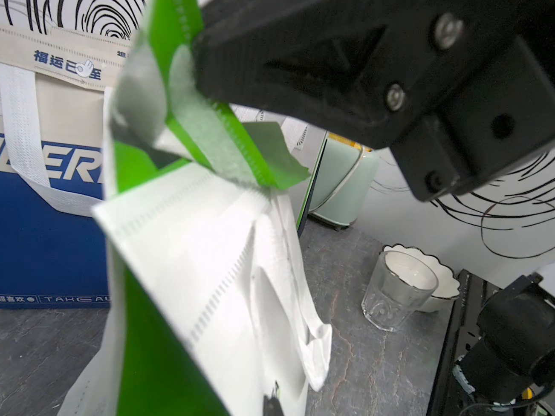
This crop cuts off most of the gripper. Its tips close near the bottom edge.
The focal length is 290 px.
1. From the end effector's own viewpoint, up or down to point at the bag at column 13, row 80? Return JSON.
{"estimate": "up"}
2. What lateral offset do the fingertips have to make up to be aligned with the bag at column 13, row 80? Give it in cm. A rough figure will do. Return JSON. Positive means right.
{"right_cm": -21}
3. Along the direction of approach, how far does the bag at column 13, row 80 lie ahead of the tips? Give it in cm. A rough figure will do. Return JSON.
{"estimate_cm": 21}
